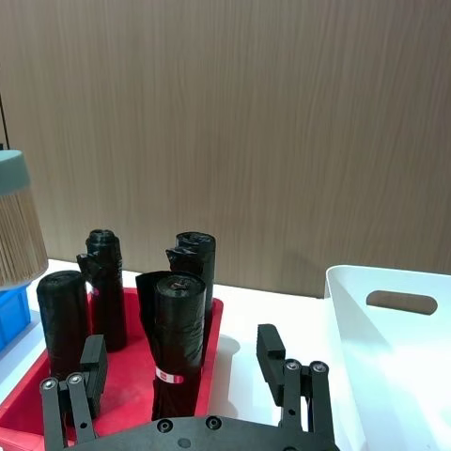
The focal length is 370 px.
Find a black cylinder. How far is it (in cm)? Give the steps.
Position in the image: (60, 290)
Edge pixels: (43, 327), (88, 322)
Span in pixels = √((88 - 43)² + (327 - 322)²) = 45 px
Physical span ≈ 4.1 cm
Depth = focal length × physical span / span in pixels = 370 × 4.1 / 45 = 33.7 cm
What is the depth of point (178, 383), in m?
0.345
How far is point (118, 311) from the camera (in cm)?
47.0
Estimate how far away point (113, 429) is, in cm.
37.8
